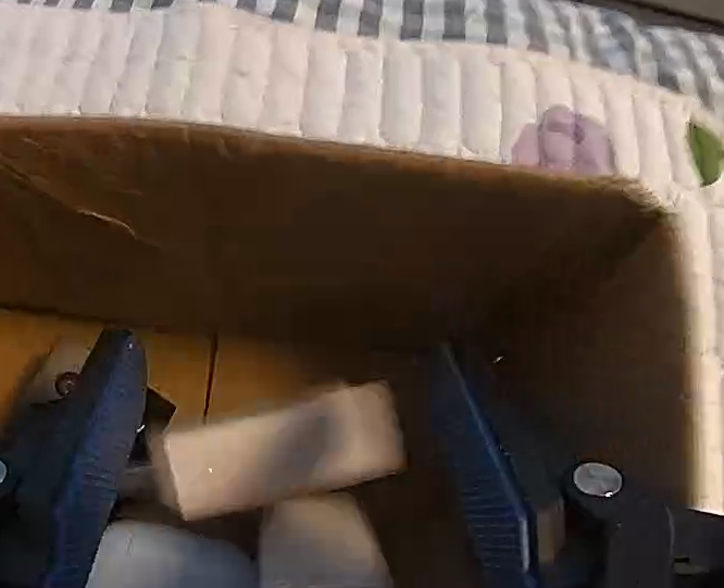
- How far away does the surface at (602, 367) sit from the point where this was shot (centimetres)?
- Its depth is about 13.1 centimetres.
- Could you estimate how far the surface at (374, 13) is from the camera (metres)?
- Depth: 0.257 metres.
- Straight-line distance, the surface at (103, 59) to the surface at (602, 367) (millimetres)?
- It comes to 201 millimetres.
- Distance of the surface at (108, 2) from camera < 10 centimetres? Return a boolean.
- False
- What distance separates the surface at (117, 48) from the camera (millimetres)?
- That's 229 millimetres.
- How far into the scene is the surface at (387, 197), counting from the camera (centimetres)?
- Somewhere near 11.6 centimetres.
